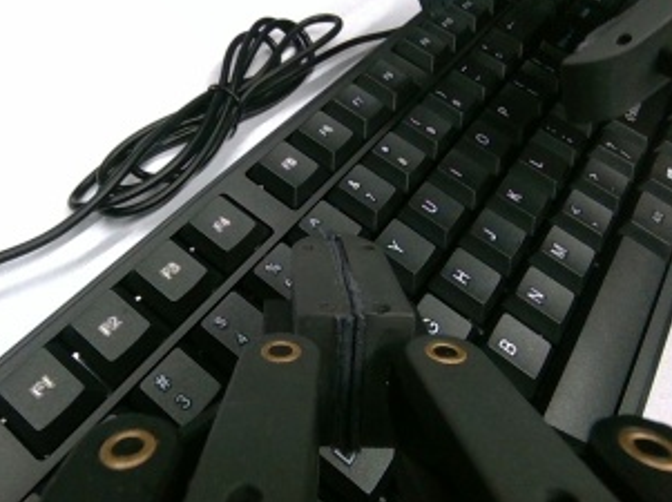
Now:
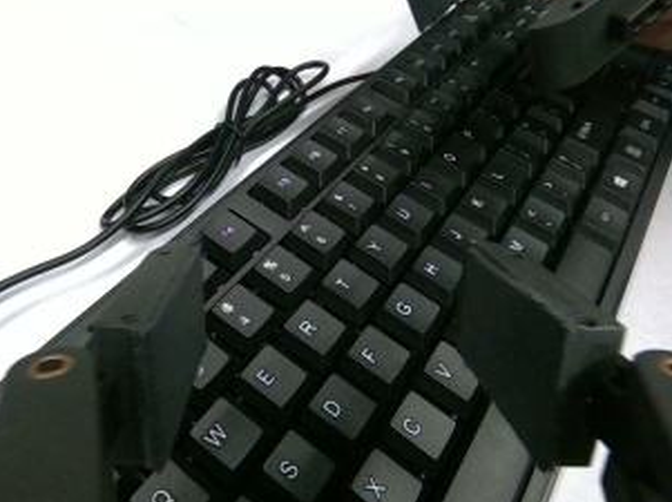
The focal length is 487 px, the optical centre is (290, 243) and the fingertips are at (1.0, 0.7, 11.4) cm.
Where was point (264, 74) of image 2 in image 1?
[266, 27]
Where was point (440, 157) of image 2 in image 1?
[472, 138]
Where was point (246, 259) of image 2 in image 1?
[243, 259]
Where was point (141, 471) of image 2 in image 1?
out of view
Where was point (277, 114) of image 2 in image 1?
[281, 77]
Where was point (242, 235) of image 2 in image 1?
[239, 228]
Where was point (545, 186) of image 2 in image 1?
[591, 178]
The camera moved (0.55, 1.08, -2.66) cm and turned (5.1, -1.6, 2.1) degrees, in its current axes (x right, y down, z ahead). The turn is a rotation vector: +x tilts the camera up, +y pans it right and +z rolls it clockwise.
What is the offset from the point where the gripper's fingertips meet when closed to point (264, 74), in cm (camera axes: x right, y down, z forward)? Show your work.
Same point in image 1: (266, 27)
Lens distortion: small
Corrected for the turn = (266, 27) rotated by (-5.1, 1.6, -2.1) degrees = (273, 78)
Disparity in x = 273 - 264 = 9 px, too small to triangulate
Depth ≈ 23.1 cm
Right of the camera = (x - centre x) × depth / focal length = (264 - 290) × 23.1 / 487 = -1.2 cm
Down from the camera = (y - centre y) × depth / focal length = (74 - 243) × 23.1 / 487 = -8.0 cm
Offset = (right, down, depth) - fingertips = (-1.2, -8.0, 23.1) - (1.0, 0.7, 11.4) = (-2.2, -8.7, 11.7) cm
Between the fingers? no
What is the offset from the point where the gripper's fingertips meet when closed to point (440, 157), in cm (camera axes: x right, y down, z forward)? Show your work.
Same point in image 1: (472, 138)
Lens distortion: small
Corrected for the turn = (472, 138) rotated by (-5.1, 1.6, -2.1) degrees = (481, 175)
Disparity in x = 481 - 440 = 41 px
Pixels from centre = 481 - 290 = 191 px
Depth = (focal length × move right - pixels from centre × move ahead) / disparity = (487 × 0.55 - 191 × (-2.66)) / 41 = (267.85 - (-508.06)) / 41 = 775.91 / 41 = 18.9 cm
Right of the camera = (x - centre x) × depth / focal length = (440 - 290) × 18.9 / 487 = 5.8 cm
Down from the camera = (y - centre y) × depth / focal length = (157 - 243) × 18.9 / 487 = -3.3 cm
Offset = (right, down, depth) - fingertips = (5.8, -3.3, 18.9) - (1.0, 0.7, 11.4) = (4.8, -4.0, 7.5) cm
Between the fingers? no
